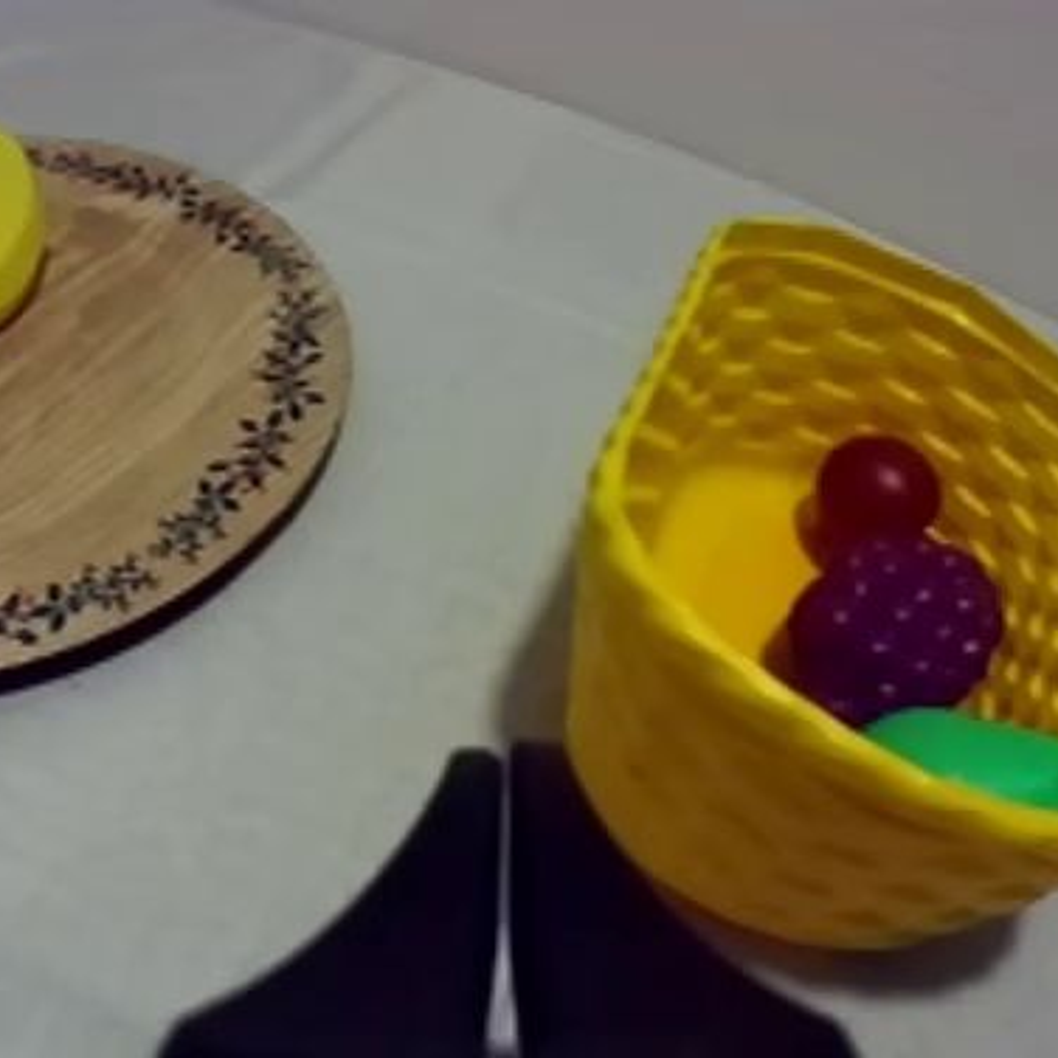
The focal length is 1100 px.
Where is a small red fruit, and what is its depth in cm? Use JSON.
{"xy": [876, 496], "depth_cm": 37.6}
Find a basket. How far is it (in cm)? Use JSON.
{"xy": [848, 853], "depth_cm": 23.3}
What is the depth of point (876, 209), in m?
0.604
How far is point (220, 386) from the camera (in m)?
0.371
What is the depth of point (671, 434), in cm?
35.4
